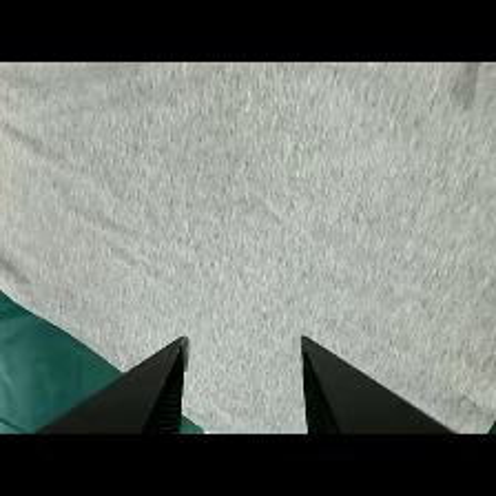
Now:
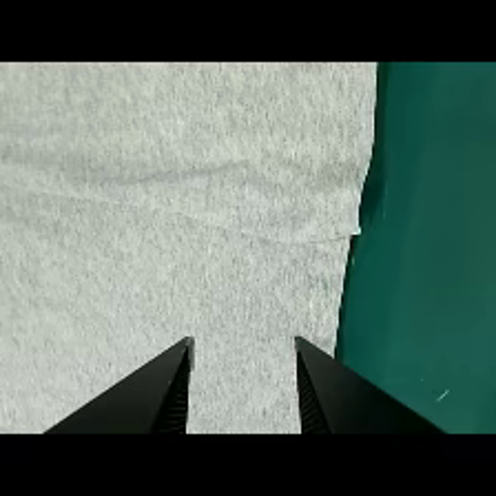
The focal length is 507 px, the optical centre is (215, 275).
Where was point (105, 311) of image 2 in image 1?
[247, 322]
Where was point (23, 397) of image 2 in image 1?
hidden
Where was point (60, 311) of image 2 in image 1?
[201, 311]
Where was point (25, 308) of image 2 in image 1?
[167, 300]
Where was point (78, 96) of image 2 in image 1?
[266, 88]
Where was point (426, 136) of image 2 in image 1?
out of view
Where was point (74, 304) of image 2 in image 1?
[216, 308]
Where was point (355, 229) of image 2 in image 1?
out of view
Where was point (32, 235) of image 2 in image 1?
[187, 229]
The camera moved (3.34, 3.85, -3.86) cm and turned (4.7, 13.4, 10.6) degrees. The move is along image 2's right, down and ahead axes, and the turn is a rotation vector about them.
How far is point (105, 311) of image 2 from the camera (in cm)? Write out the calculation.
In image 1: (247, 322)
Lens distortion: small
Corrected for the turn = (247, 322) rotated by (-4.7, -13.4, -10.6) degrees = (140, 369)
Disparity in y = 369 − 311 = 58 px
Pixels from centre = 369 − 275 = 94 px
Depth = (focal length × move down − pixels from centre × move ahead) / disparity = (507 × 3.85 − 94 × (-3.86)) / 58 = (1951.95 − (-362.84)) / 58 = 2314.79 / 58 = 39.9 cm
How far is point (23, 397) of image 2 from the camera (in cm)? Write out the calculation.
In image 1: hidden, so can't triangulate
Depth by eye ≈ 43.3 cm
